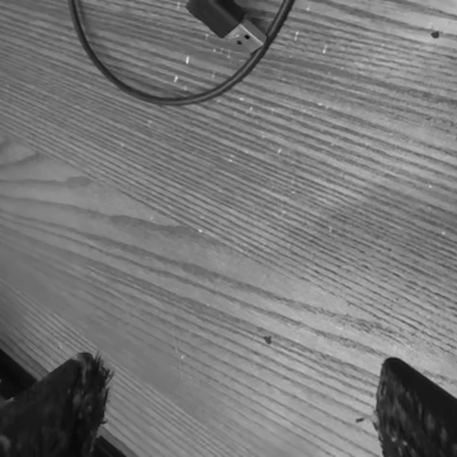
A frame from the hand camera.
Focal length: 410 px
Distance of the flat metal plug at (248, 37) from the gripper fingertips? Approximately 12.8 centimeters.
